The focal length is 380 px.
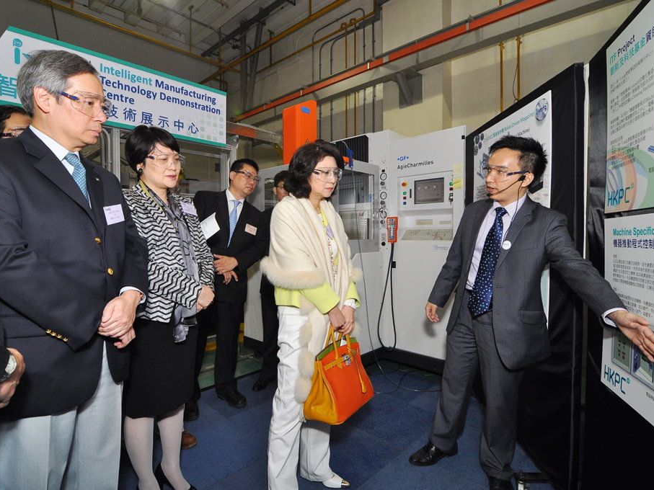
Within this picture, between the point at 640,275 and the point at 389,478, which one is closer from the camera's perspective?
the point at 640,275

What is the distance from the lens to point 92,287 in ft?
3.53

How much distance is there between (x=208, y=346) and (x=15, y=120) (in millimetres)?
2773

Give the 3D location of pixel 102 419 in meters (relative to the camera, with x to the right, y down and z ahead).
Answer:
(-0.73, 0.57, 1.23)

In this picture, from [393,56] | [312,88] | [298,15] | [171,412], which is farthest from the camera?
[298,15]

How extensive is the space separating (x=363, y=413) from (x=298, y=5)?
5468mm

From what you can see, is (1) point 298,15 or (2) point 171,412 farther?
(1) point 298,15

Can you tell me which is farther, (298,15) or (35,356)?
(298,15)

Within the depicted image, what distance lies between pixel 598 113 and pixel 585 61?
248 cm

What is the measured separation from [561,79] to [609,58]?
0.96 ft

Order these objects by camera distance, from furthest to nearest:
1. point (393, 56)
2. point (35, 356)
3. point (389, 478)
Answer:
point (393, 56) > point (389, 478) > point (35, 356)

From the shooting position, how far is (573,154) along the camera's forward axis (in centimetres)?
175

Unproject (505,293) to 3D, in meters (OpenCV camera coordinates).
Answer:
(0.81, 0.22, 1.75)

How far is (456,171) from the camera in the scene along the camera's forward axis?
3.05 m

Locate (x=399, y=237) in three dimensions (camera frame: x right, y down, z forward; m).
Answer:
(0.65, -0.07, 3.46)

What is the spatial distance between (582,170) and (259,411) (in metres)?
2.33

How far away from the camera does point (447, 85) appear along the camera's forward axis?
14.2 ft

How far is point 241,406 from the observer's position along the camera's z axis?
8.65 feet

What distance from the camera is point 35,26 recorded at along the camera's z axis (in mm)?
4900

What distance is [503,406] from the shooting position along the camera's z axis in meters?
1.82

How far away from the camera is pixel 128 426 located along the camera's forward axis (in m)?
1.47

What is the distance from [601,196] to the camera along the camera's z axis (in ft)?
5.31

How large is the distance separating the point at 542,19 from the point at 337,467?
3828 mm
